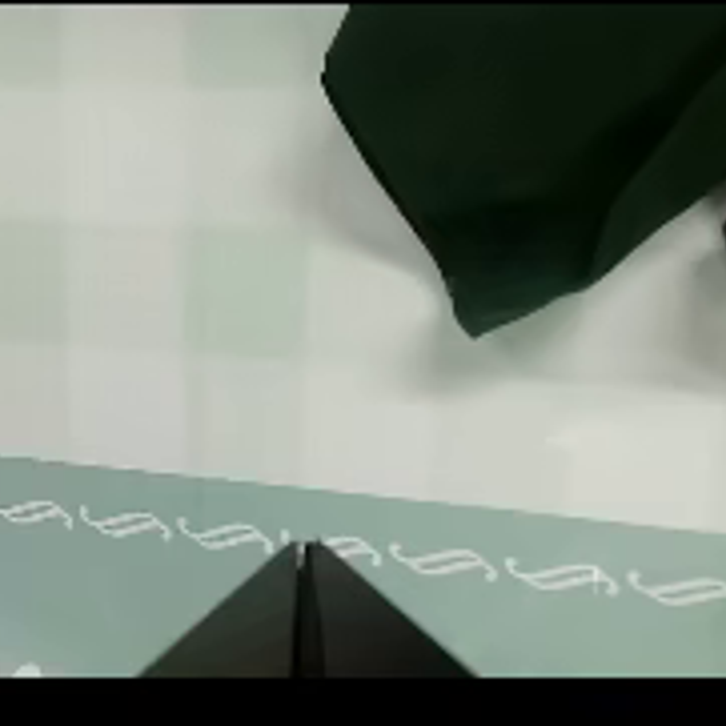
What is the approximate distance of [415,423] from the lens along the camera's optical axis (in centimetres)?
29.1

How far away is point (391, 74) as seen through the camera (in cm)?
25.9

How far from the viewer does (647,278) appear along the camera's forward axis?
272 millimetres

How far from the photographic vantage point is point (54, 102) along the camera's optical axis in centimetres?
29.2

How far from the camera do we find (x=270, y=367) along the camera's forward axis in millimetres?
296

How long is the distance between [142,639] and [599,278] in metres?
0.199

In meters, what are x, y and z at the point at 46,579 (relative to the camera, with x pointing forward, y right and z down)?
(0.325, -0.115, 0.079)

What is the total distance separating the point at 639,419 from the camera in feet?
0.915

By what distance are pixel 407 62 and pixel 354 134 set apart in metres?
0.024

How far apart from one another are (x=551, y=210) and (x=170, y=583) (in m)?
0.178

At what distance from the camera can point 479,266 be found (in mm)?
266

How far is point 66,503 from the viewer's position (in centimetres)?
31.8

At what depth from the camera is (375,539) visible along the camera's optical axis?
299 mm

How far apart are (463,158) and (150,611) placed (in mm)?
187

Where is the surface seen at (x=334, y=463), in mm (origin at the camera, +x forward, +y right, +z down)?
(297, -9, 33)

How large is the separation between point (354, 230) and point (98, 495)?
129 mm

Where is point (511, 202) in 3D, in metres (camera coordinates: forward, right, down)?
(0.264, 0.041, -0.045)

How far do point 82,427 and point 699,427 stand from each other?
0.651 ft
